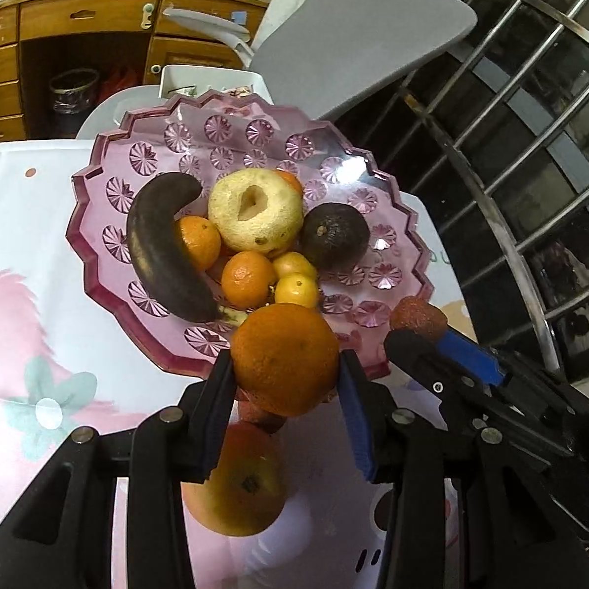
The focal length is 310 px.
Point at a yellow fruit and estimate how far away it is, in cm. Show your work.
Position in the image: (296, 288)
Opposite edges: (276, 286), (319, 293)
Size in pixels = sqrt((319 - 276)^2 + (293 - 286)^2) = 44 px
Physical size ≈ 2.9 cm
Distance = focal length * physical size / size in pixels = 310 * 2.9 / 44 = 20.4 cm
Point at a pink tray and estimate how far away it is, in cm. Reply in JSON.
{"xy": [214, 135], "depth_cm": 25.7}
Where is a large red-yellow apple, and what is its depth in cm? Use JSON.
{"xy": [241, 498], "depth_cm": 12.1}
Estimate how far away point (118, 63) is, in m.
0.920
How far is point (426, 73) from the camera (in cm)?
50.5
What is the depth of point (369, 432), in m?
0.072
